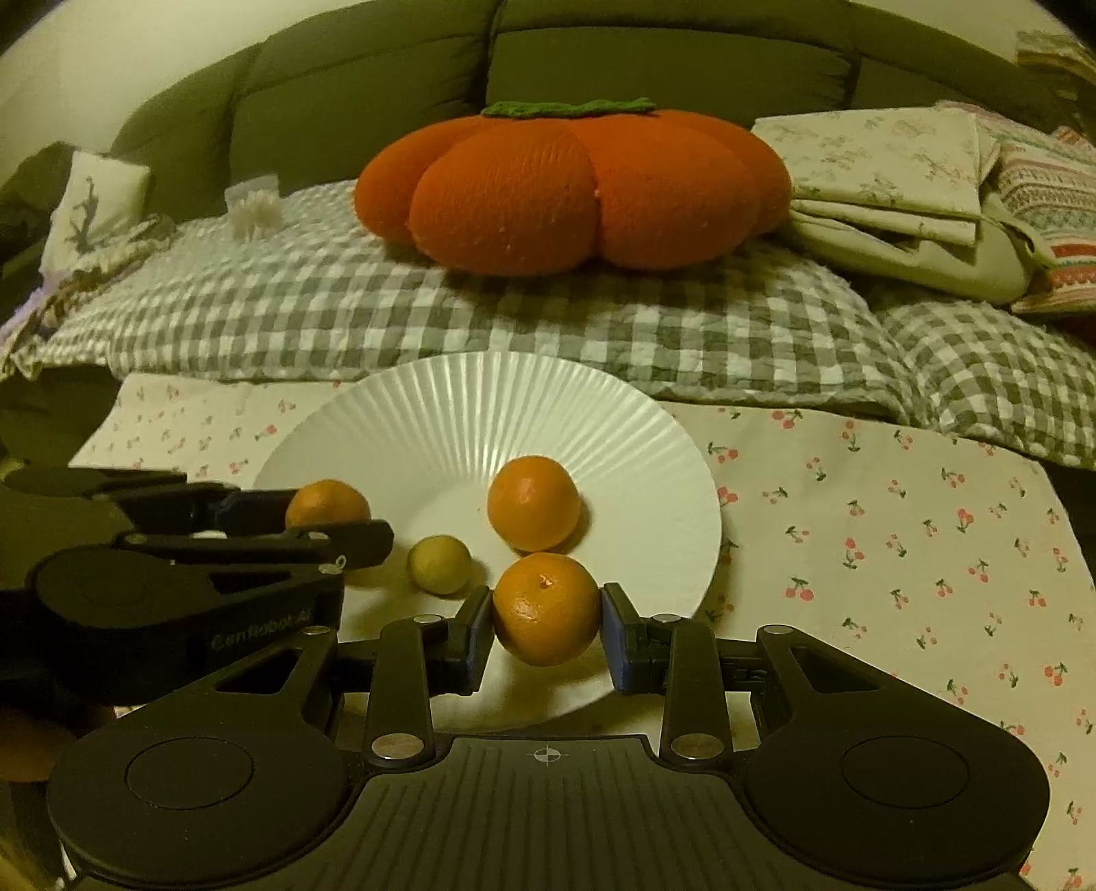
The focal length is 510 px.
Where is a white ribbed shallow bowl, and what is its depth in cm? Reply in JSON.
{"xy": [420, 437], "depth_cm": 27.2}
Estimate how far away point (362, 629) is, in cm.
19.6
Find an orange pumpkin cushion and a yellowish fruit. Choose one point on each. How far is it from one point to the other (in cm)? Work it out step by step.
Orange pumpkin cushion: pixel (538, 190), depth ≈ 27.9 cm
Yellowish fruit: pixel (439, 564), depth ≈ 21.2 cm
Offset across the image ≈ 21.6 cm
Depth offset = 27.9 - 21.2 = 6.7 cm
Total distance = √(offset across the image² + depth offset²) = √(21.6² + 6.7²) = 22.6 cm
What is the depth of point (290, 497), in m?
0.195
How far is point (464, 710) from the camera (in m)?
0.153
